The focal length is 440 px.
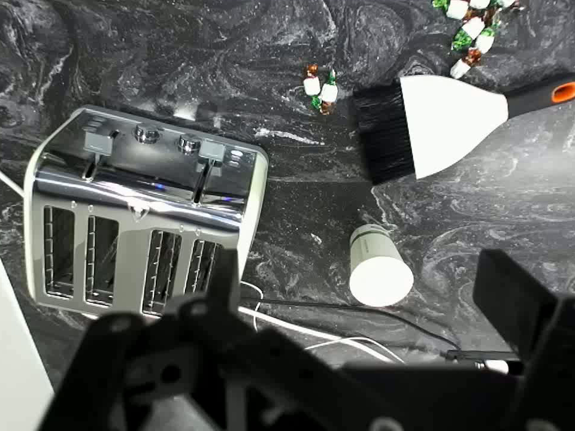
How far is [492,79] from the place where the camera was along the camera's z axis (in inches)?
23.24

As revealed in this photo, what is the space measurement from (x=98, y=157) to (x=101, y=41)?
158mm

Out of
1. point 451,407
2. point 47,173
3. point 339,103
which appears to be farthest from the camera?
point 339,103

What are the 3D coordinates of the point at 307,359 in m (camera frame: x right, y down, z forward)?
(0.004, 0.029, 0.089)

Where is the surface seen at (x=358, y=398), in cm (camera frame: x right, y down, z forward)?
(1.2, 3.1, 7.5)

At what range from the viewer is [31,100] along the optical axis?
0.596 m

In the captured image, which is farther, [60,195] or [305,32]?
[305,32]

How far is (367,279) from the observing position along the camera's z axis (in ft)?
2.079

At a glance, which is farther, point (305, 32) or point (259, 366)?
point (305, 32)

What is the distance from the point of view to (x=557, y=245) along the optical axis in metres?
0.730

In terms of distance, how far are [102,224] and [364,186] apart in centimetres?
37.7

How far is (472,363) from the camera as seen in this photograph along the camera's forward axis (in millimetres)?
859

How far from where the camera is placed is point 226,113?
0.614 meters

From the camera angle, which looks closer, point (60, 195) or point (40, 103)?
point (60, 195)

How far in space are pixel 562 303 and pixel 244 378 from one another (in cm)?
9.0

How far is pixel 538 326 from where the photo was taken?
0.412 ft

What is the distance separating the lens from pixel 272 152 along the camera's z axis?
0.647 m

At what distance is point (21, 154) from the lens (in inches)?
25.01

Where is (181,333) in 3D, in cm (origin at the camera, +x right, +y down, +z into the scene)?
(-2.7, 3.0, 11.0)

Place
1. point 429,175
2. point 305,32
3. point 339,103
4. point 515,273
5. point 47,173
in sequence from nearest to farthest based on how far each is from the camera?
point 515,273, point 47,173, point 305,32, point 339,103, point 429,175

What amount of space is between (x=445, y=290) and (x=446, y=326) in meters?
0.090

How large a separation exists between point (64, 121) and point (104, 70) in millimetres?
101

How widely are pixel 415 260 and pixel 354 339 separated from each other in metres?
0.211
